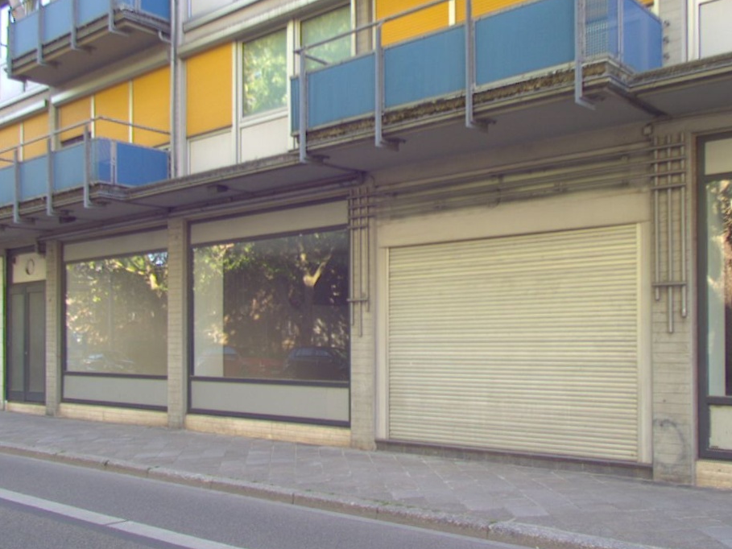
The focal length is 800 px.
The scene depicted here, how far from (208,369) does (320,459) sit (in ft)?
13.3

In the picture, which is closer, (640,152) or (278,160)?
(640,152)

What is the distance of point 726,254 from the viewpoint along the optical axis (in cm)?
842

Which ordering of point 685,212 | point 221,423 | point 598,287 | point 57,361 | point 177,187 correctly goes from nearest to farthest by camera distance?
point 685,212 → point 598,287 → point 177,187 → point 221,423 → point 57,361

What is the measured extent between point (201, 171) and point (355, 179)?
3.53 metres

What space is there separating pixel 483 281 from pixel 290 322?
11545 mm

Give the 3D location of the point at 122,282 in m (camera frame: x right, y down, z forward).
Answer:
(-5.12, 0.17, 16.67)

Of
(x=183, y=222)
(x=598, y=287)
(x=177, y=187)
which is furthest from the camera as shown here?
(x=183, y=222)

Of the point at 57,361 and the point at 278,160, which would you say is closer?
the point at 278,160

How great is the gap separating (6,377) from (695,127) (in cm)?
1445

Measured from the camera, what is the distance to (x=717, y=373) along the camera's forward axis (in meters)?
8.07

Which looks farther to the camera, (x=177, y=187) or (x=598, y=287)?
(x=177, y=187)

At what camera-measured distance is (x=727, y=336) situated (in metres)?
8.37

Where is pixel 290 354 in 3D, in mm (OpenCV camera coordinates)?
(-1935, 1999, 20416)

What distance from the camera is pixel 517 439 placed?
9093mm

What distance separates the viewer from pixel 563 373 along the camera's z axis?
8.82m

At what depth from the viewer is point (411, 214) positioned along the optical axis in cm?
1025

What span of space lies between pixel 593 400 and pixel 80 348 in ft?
35.8

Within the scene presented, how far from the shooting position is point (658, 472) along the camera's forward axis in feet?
26.5

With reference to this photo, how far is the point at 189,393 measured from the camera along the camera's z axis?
12862 mm

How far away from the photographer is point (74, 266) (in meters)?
15.8

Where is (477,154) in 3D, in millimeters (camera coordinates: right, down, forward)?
(1286, -1357, 9531)

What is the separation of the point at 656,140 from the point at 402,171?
313 cm
